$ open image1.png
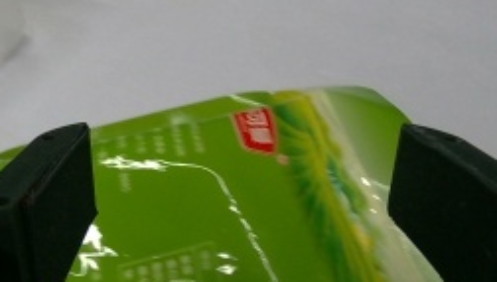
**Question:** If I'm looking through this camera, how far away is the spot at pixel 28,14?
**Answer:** 28.9 cm

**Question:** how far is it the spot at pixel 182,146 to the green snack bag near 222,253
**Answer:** 4.6 cm

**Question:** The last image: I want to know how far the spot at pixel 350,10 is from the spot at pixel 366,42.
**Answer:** 3.3 cm

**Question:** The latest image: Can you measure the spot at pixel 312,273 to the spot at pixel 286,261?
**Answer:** 0.9 cm

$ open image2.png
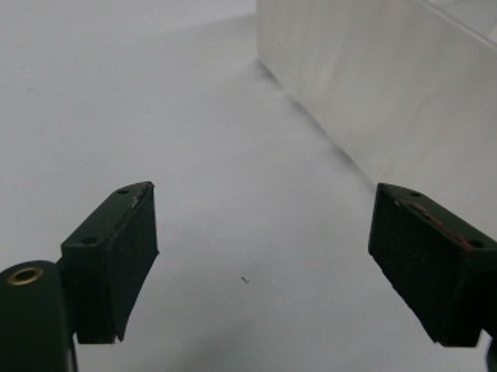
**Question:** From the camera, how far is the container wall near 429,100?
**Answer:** 12.8 cm

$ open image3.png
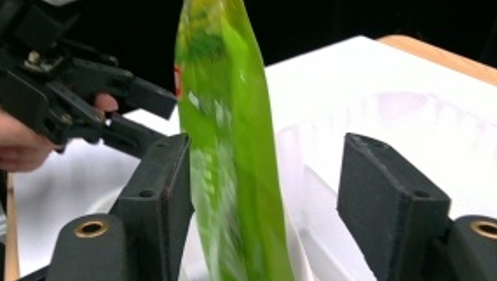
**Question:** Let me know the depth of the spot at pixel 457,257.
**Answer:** 6.8 cm

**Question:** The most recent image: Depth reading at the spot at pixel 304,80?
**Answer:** 47.0 cm

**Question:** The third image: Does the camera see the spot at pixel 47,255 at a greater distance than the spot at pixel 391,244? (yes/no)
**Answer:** yes

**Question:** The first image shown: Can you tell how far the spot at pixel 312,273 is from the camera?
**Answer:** 14.0 cm

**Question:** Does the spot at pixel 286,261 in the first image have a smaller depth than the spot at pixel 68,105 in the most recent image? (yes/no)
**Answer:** yes

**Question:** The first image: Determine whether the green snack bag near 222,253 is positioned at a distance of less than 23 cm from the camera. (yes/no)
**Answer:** yes

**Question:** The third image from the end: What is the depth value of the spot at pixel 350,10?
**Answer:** 28.4 cm

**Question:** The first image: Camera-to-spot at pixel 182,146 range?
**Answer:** 16.7 cm

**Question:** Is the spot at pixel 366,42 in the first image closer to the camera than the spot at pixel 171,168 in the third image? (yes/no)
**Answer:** no

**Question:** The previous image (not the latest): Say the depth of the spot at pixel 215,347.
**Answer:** 13.3 cm

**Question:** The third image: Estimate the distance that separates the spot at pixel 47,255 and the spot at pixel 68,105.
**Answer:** 13.0 cm

